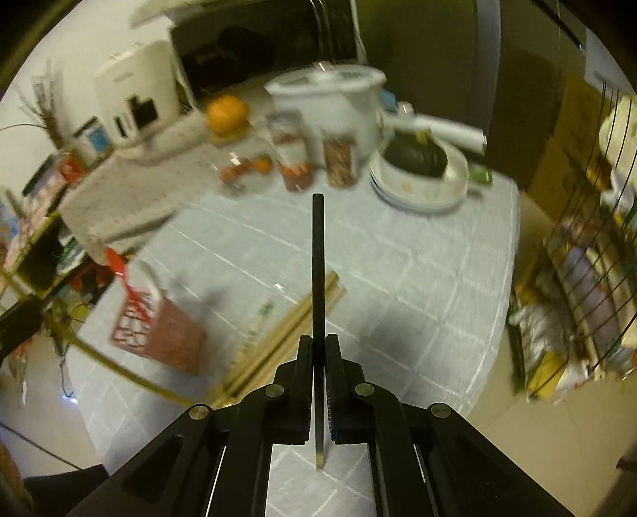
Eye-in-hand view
the surface at (x=458, y=121) vs the surface at (x=132, y=232) closest: The surface at (x=458, y=121).
the surface at (x=309, y=348) camera depth: 105 mm.
range to the surface at (x=286, y=94): 353 mm.
nearest pick (the surface at (x=330, y=96), the surface at (x=450, y=328)): The surface at (x=450, y=328).
